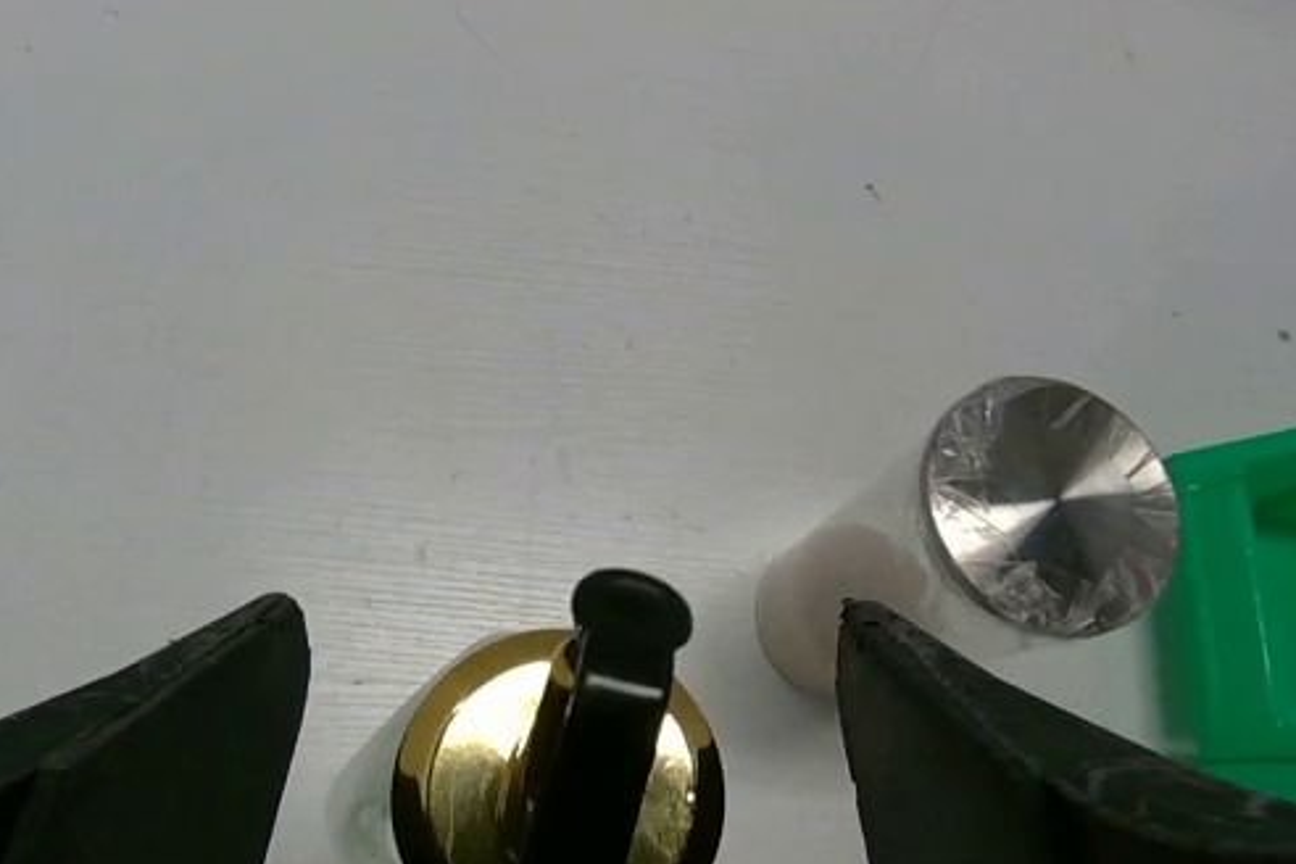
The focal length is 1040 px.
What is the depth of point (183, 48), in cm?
43.2
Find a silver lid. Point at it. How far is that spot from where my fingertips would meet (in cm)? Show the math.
Where the fingertips would meet: at (566, 621), depth ≈ 14.9 cm
Silver lid: at (1049, 496), depth ≈ 25.6 cm
Forward = object depth - fingertip depth = 25.6 - 14.9 = 10.7 cm
Right of the fingertips ≈ 11.6 cm
Down from the fingertips ≈ -1.9 cm
Distance = √(forward² + right² + down²) = √(10.7² + 11.6² + (-1.9)²) = 15.9 cm
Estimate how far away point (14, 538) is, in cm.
36.3
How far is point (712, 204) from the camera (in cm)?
44.9
